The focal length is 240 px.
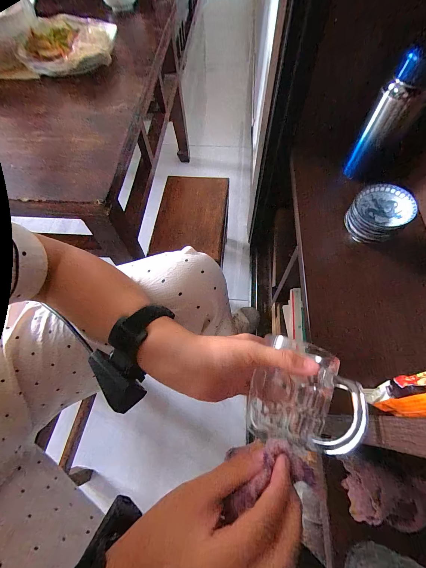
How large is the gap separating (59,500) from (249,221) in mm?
813

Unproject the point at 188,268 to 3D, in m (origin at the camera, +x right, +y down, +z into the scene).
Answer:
(-0.031, -0.020, 0.309)

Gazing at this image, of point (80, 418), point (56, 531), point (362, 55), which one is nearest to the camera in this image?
point (56, 531)

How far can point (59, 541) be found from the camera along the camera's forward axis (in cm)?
27.6

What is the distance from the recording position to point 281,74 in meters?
0.441

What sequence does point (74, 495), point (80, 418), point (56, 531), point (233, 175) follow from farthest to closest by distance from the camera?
1. point (233, 175)
2. point (80, 418)
3. point (74, 495)
4. point (56, 531)

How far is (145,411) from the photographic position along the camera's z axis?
67.2 centimetres

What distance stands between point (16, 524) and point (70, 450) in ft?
0.892

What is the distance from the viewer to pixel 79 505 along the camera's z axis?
1.090 feet

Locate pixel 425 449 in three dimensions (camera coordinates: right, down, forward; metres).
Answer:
(0.130, 0.101, 0.148)

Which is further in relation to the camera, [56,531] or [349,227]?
[349,227]

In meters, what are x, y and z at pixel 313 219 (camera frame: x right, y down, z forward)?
(0.274, -0.177, 0.661)

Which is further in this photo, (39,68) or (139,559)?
(39,68)

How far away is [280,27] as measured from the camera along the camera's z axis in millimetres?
387

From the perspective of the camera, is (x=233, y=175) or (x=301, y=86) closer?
(x=301, y=86)

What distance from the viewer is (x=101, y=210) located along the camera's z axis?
36.8cm

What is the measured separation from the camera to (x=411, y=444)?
0.158 meters

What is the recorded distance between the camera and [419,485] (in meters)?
0.247

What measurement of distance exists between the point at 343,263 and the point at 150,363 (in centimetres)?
48.4

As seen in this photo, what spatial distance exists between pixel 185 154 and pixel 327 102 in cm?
79.9

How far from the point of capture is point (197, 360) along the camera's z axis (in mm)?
214

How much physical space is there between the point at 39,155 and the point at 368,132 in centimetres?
59.3

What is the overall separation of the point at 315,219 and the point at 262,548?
0.659 meters
